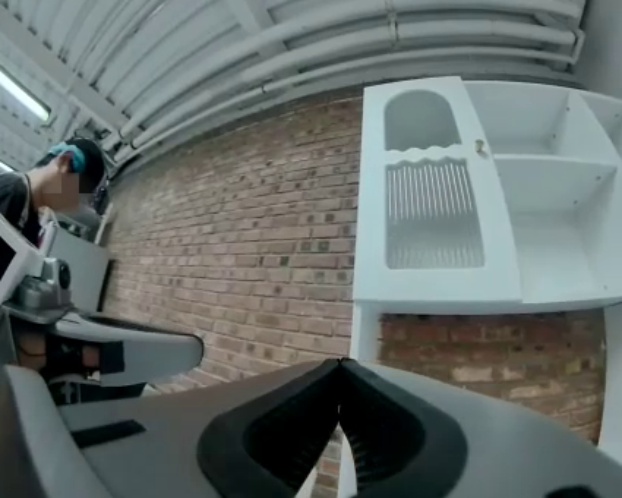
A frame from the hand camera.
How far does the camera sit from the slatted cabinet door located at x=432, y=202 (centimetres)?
About 41.2 centimetres.
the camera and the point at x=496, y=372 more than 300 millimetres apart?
Yes
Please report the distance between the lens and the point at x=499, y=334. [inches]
Its depth is about 19.4 inches.
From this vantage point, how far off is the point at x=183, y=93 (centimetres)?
The point at x=183, y=93 sits about 146.8 centimetres away.
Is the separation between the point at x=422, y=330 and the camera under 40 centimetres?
No
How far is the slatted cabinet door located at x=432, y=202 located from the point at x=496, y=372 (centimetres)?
Roughly 54.7 centimetres in a straight line.
